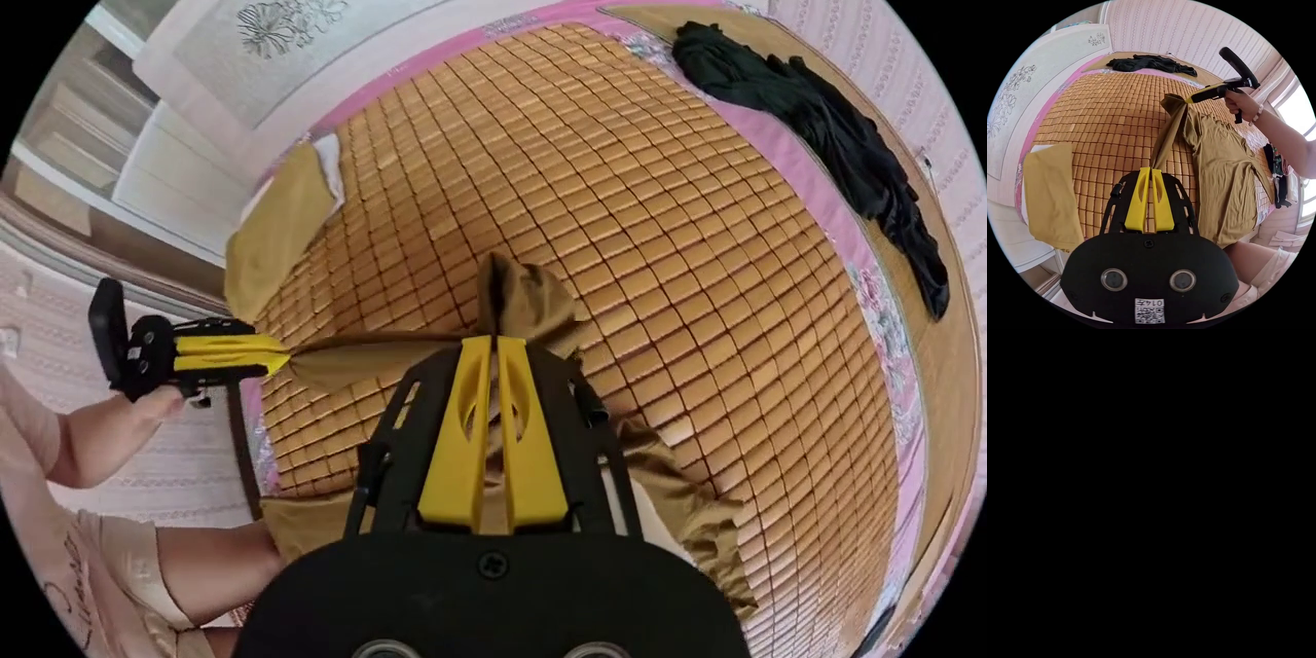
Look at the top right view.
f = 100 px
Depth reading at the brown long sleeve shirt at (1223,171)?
about 39.3 centimetres
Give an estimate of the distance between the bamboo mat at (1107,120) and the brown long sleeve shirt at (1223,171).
about 58.2 centimetres
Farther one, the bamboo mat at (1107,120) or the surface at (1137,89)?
the surface at (1137,89)
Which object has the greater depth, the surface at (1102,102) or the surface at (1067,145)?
the surface at (1102,102)
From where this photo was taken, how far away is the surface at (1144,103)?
about 42.7 centimetres
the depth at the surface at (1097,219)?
about 25.6 centimetres
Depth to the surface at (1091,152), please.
about 31.2 centimetres
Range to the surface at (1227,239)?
about 30.8 centimetres
